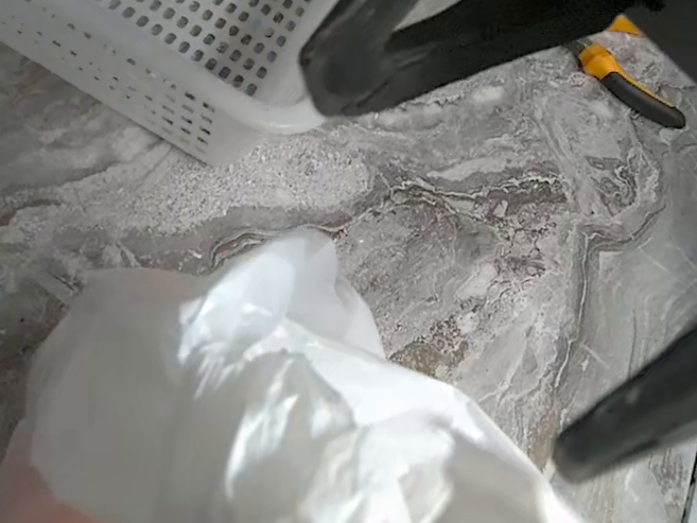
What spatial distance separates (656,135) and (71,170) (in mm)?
462

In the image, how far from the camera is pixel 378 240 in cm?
44.2

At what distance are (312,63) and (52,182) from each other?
299 mm

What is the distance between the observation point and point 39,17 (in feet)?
1.138

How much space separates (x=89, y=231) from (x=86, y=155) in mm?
44

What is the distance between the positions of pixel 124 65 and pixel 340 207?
0.150 meters

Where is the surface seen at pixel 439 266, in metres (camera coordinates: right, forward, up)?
(0.058, 0.450, -0.002)

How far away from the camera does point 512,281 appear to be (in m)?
0.468

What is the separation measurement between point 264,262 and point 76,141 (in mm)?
307

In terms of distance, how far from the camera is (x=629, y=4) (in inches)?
5.99

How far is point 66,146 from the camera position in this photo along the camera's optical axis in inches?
15.40

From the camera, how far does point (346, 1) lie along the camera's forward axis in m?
0.115

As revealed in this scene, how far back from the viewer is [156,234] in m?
0.389

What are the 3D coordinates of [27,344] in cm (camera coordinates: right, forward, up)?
(-15.1, 34.3, -3.6)

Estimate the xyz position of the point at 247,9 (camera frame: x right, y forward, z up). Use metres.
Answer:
(-0.066, 0.477, 0.158)

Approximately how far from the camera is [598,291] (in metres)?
0.494

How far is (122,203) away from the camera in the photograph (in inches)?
15.36
